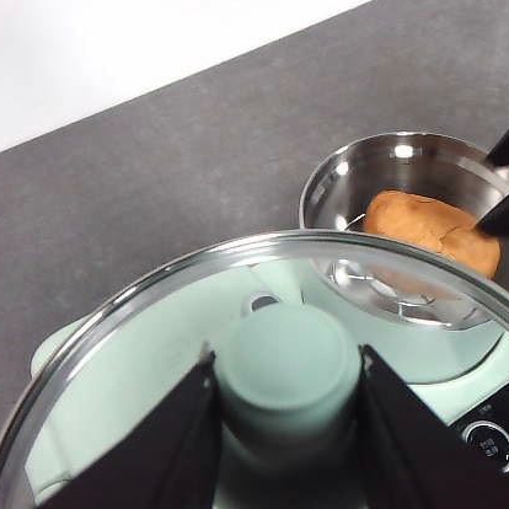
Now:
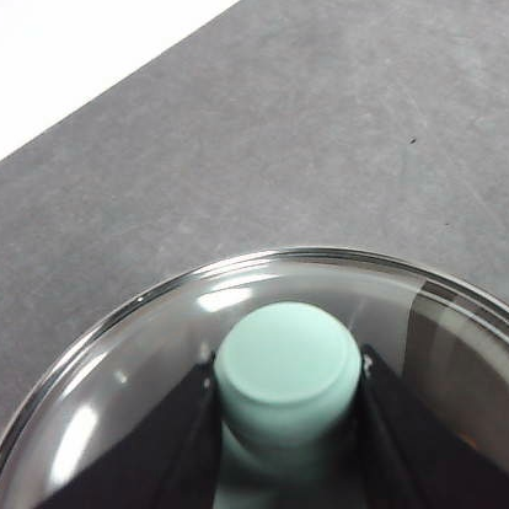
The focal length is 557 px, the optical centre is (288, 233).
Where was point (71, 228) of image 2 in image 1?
[279, 111]
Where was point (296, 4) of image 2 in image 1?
out of view
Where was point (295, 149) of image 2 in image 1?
[437, 98]
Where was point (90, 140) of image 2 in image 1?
[298, 57]
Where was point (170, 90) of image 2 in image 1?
[358, 35]
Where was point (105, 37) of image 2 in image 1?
out of view
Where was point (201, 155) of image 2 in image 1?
[371, 86]
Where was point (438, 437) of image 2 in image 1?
on the gripper
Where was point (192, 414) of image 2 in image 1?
on the gripper
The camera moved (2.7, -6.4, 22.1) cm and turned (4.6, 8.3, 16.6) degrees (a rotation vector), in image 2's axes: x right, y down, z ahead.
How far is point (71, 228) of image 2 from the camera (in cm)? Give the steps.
Match in image 1: (279, 111)
Lens distortion: small
With the camera's turn undone = (279, 111) rotated by (-4.6, -8.3, -16.6) degrees = (171, 174)
Parallax in x = 171 - 71 = 100 px
Pixels from centre = 171 - 288 = -117 px
Depth = (focal length * move right - pixels from centre * move ahead) / parallax = (557 * 2.7 - (-117) * 22.1) / 100 = (1503.9 - (-2585.7)) / 100 = 4089.6 / 100 = 40.9 cm
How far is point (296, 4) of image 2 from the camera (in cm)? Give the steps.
Match in image 1: out of view, so can't triangulate
Estimated depth: about 60.7 cm
